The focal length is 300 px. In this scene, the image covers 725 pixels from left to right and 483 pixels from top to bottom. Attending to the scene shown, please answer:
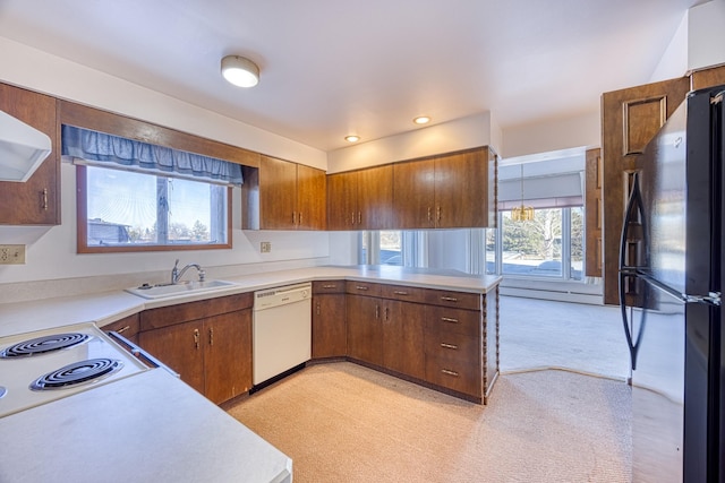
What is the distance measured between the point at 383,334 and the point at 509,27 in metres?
2.41

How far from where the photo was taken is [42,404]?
76 centimetres

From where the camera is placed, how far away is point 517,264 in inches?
262

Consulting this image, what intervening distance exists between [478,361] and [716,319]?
5.31 feet

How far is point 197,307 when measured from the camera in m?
2.08

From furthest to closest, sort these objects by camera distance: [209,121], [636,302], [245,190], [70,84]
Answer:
[245,190] > [209,121] > [70,84] > [636,302]

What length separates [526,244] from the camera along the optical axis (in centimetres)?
655

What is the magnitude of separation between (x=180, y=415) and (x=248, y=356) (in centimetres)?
182

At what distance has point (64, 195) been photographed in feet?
6.49

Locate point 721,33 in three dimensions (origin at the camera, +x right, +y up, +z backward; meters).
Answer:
(1.64, 0.95, -1.36)

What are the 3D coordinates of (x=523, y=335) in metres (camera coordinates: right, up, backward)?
(2.16, -1.26, -3.98)

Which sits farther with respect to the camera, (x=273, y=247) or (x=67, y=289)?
(x=273, y=247)

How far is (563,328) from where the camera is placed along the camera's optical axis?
14.0 ft

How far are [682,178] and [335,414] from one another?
2259 millimetres

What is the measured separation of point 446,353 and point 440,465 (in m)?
0.85

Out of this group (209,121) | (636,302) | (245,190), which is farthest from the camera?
(245,190)

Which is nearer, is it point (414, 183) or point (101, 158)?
point (101, 158)

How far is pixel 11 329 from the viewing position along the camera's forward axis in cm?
130

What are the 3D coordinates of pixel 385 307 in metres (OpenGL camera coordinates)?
(0.22, -0.61, -2.76)

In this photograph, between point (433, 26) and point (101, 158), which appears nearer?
point (433, 26)

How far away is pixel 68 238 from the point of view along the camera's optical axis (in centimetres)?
200

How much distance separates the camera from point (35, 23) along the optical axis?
1.49 m

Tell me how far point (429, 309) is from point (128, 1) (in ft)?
8.53
